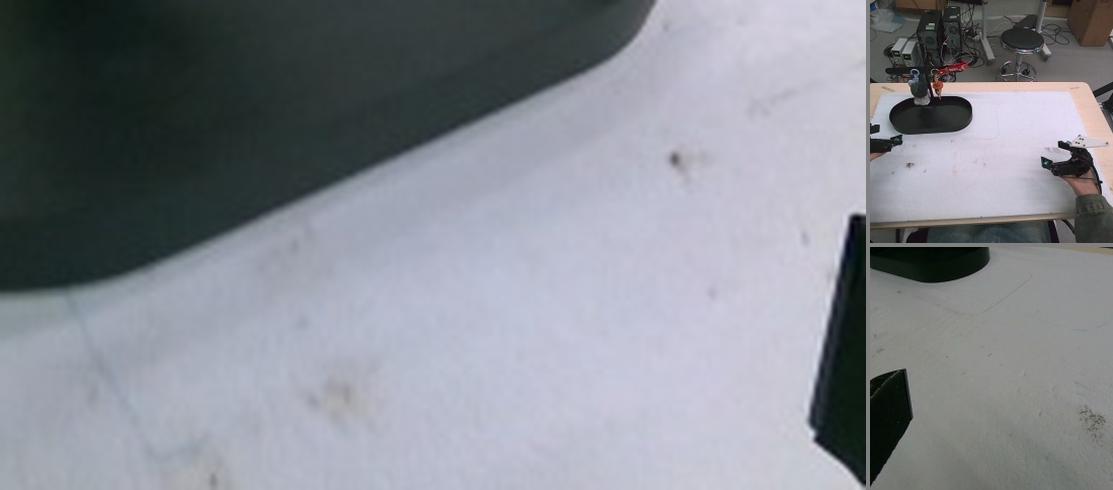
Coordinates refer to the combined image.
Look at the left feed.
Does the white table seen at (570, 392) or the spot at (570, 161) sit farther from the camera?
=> spot at (570, 161)
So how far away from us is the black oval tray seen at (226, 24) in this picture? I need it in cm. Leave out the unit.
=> 26.4
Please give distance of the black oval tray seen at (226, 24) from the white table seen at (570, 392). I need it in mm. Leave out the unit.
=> 140
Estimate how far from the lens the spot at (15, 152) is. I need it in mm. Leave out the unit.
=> 219
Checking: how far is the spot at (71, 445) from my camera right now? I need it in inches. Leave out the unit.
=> 7.2
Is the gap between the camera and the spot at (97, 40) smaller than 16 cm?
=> no
